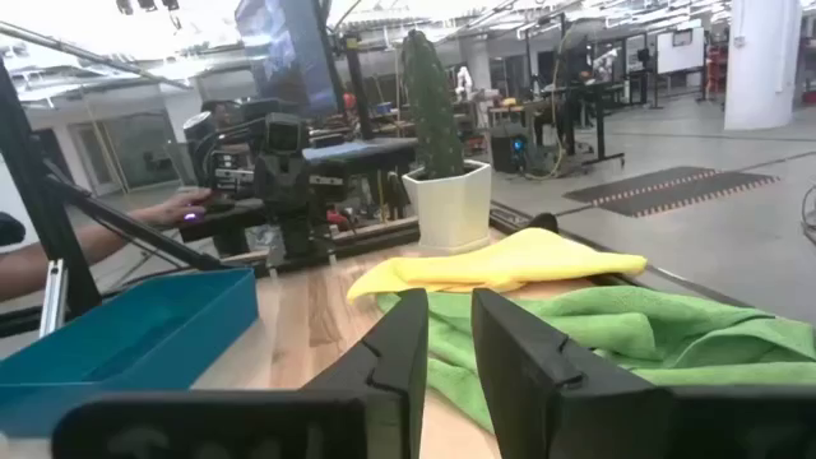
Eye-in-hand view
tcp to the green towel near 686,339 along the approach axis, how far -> Something like 19.2cm.
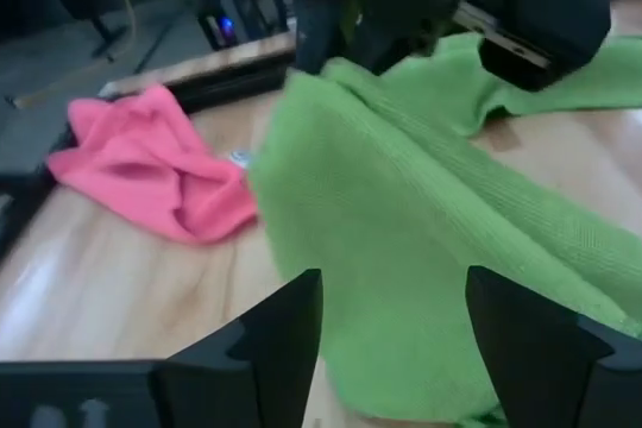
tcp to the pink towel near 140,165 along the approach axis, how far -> Something like 29.2cm.
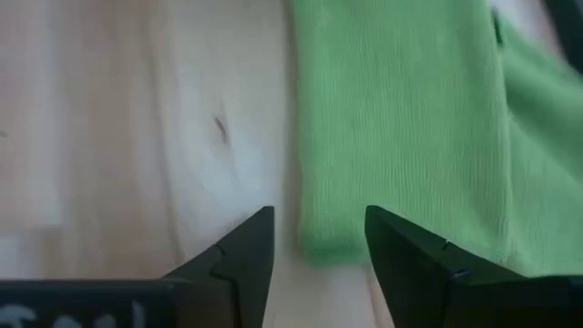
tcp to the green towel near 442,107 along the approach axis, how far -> Something like 4.6cm.
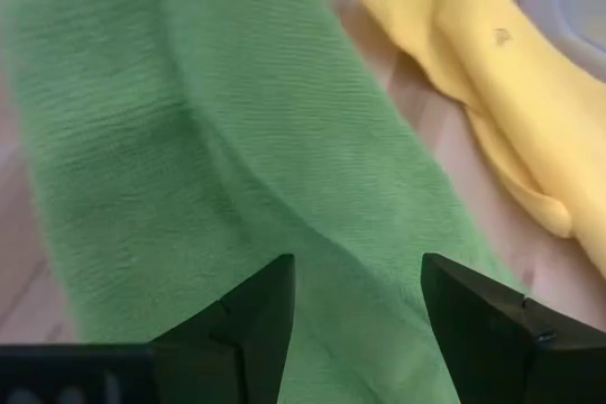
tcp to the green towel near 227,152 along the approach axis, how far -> Something like 3.7cm.
